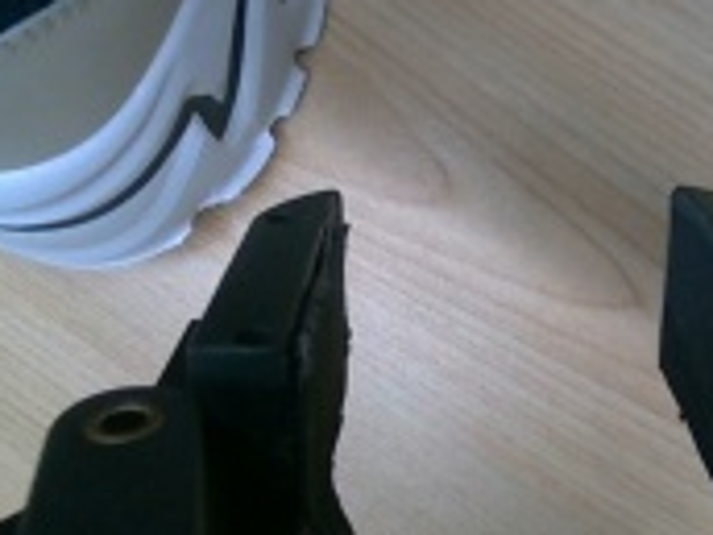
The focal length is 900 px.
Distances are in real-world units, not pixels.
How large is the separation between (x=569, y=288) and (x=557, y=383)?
0.057 feet

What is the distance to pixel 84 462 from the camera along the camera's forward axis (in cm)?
6.8

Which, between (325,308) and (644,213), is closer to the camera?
(325,308)

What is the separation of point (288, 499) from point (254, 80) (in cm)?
9.1

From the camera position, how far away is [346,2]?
16.5 centimetres

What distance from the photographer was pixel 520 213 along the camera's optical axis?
16.1cm

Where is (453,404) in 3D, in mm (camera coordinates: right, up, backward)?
(18, -25, -168)

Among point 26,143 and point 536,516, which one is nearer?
point 26,143

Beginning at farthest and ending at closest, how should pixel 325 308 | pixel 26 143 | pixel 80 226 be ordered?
pixel 80 226 > pixel 26 143 > pixel 325 308

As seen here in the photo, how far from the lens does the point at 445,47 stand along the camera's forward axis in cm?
16.1

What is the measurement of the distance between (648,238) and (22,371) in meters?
0.128

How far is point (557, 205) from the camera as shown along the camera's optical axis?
0.159 metres

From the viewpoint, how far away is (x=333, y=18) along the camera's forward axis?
0.166 metres

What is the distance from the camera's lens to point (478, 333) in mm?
166

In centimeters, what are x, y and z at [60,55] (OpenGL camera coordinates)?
(-3.8, 2.7, -11.7)

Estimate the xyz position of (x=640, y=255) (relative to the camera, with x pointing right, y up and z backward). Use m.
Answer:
(0.050, 0.002, -0.156)

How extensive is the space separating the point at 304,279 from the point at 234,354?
0.045 ft

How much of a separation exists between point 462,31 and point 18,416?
120 mm

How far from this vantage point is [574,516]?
0.165 meters

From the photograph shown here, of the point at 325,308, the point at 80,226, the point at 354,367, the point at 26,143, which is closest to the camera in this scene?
the point at 325,308

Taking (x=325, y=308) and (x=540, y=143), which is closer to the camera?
(x=325, y=308)

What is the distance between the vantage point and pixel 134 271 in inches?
7.22
